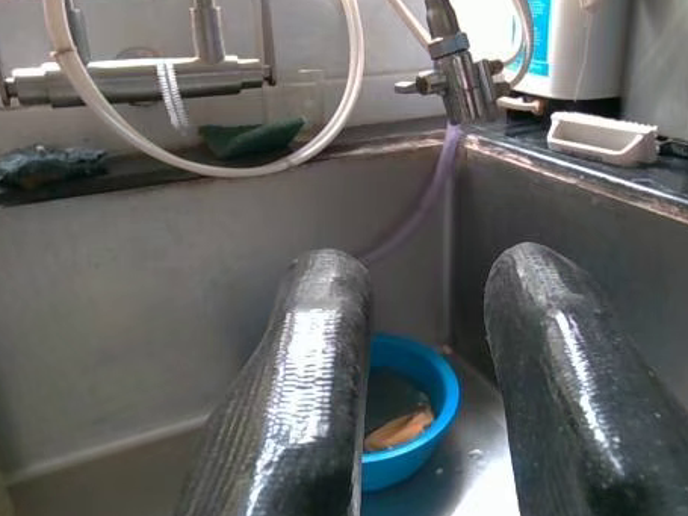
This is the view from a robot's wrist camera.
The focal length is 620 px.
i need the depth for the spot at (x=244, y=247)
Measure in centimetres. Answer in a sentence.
The spot at (x=244, y=247) lies at roughly 48.4 cm from the camera.
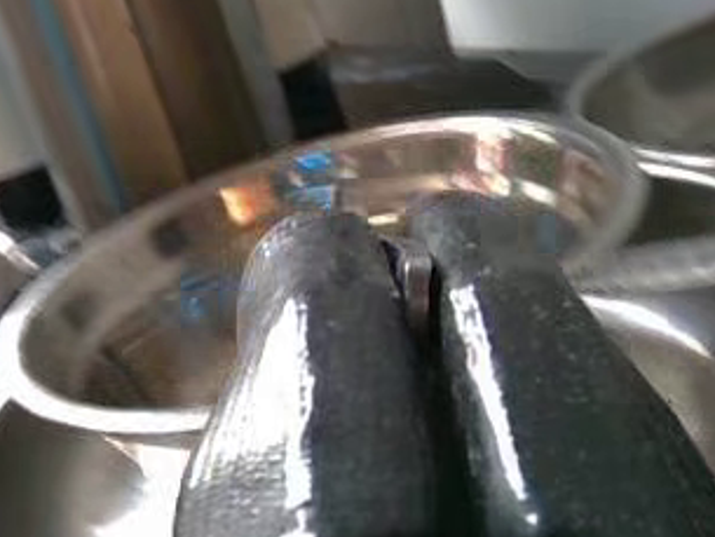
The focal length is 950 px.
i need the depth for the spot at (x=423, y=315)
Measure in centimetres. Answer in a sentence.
The spot at (x=423, y=315) lies at roughly 7.7 cm from the camera.
